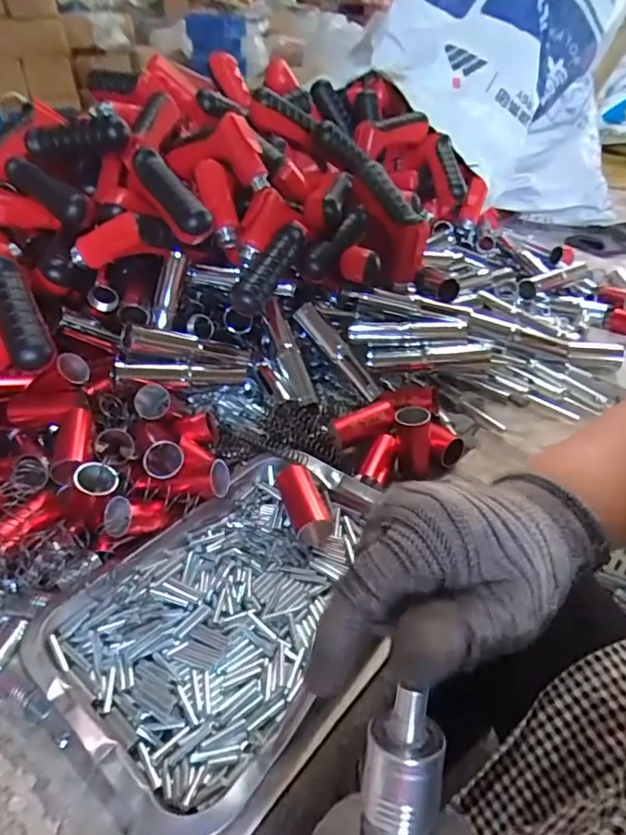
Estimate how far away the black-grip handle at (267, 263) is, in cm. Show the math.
Edge pixels: (299, 224), (238, 311)
Physical size ≈ 10.6 cm
Apparent size = √((299 - 238)² + (311 - 224)²) = 106 px
Focal length ≈ 540 px
Distance = focal length × physical size / apparent size = 540 × 10.6 / 106 = 54.0 cm
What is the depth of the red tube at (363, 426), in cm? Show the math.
Edge pixels: (334, 436), (394, 410)
Physical size ≈ 6.2 cm
Apparent size = √((394 - 334)² + (436 - 410)²) = 65 px
Distance = focal length × physical size / apparent size = 540 × 6.2 / 65 = 51.5 cm
